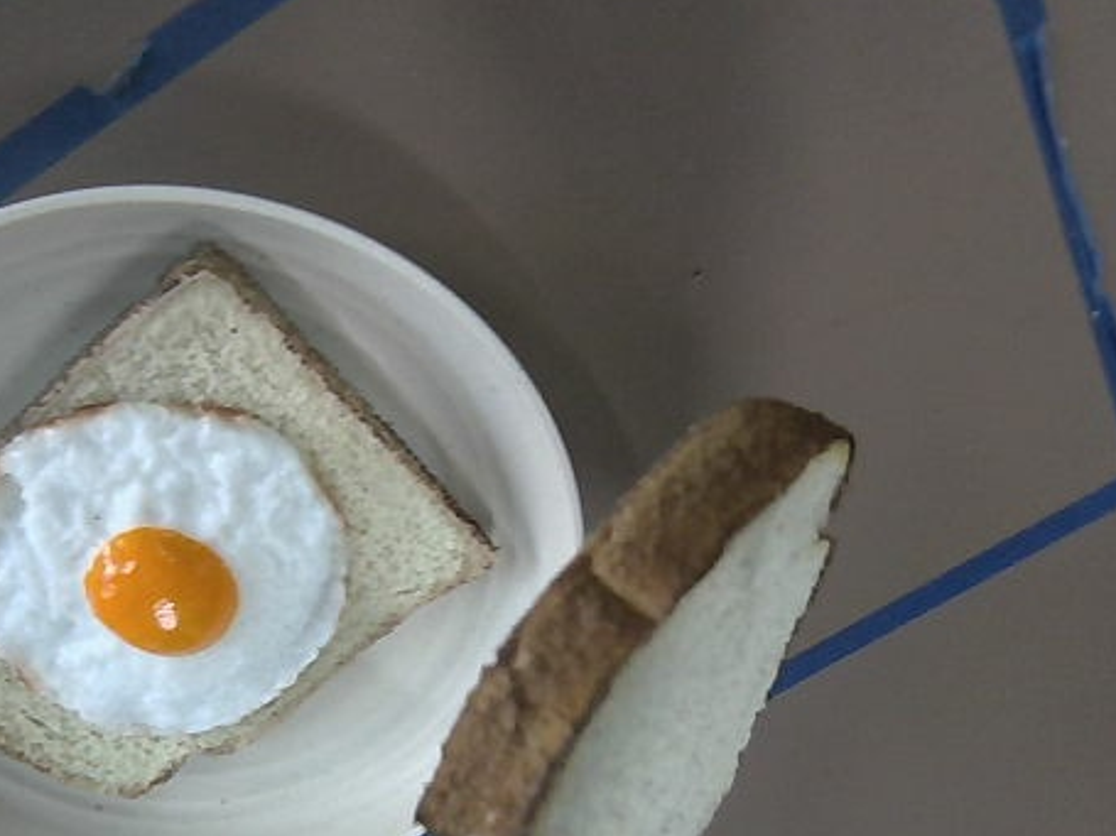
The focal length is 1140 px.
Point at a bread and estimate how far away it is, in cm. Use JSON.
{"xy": [207, 344], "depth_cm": 25.3}
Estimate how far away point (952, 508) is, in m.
0.325
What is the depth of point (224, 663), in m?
0.286
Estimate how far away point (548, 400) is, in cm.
29.1
